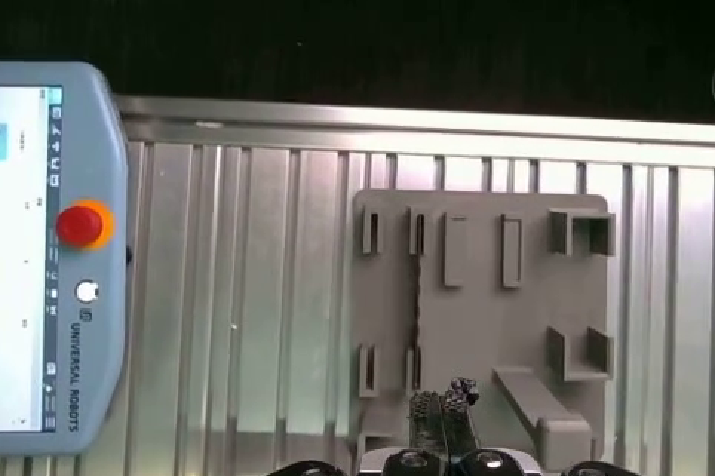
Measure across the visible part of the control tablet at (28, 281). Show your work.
Physical size ≈ 29.3 cm
Opposite edges: (28, 61), (28, 454)
Size in pixels = 454 − 61 = 393 px
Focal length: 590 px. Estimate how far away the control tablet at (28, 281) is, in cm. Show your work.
Distance = focal length × physical size ÷ size in pixels = 590 × 29.3 ÷ 393 = 44.0 cm
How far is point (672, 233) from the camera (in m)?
0.492
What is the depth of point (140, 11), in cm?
132.5
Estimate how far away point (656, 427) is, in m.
0.484
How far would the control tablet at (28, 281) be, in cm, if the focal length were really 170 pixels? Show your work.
Distance = focal length × physical size ÷ size in pixels = 170 × 29.3 ÷ 393 = 12.7 cm
